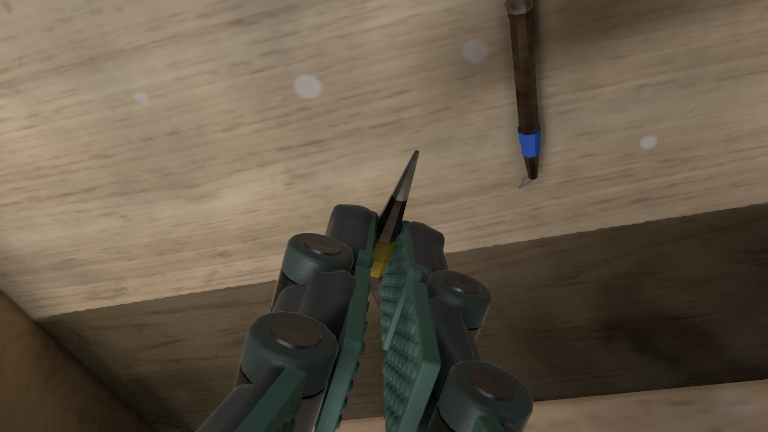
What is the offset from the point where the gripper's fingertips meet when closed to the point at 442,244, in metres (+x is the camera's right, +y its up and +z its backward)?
(0.018, 0.009, -0.007)

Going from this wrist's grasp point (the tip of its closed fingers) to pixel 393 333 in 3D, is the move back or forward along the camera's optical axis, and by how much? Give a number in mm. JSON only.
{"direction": "back", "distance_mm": 19}

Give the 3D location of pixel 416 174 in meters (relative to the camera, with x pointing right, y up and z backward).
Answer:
(0.017, 0.021, -0.323)

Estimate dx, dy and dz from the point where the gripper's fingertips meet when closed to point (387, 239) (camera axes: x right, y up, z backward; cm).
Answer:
(0.3, 1.1, -1.0)

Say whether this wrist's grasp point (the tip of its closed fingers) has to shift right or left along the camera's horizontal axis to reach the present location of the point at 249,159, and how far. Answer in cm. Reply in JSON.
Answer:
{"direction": "left", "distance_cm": 6.7}

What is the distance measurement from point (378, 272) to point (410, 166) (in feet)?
0.130

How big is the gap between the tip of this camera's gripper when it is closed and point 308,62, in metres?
0.144

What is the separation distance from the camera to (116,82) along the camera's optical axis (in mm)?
294

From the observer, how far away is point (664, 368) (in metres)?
0.430

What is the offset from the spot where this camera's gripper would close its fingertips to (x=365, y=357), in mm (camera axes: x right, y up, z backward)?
(-11, -82, -272)

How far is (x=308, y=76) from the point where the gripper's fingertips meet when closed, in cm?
14.6

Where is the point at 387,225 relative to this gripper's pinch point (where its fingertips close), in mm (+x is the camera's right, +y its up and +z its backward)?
(3, 15, -7)

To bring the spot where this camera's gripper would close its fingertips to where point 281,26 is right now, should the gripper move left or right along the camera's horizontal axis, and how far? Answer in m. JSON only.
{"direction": "left", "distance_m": 0.042}

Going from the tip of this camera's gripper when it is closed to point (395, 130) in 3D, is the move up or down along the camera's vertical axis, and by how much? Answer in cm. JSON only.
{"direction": "up", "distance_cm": 5.8}

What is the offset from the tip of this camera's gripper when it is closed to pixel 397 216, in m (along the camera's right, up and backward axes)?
(0.005, 0.017, -0.005)

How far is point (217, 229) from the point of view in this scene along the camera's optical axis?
36.0 cm

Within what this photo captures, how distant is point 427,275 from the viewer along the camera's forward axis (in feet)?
0.505

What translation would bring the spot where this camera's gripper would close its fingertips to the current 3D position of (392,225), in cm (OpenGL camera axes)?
(0.4, 1.5, -0.7)
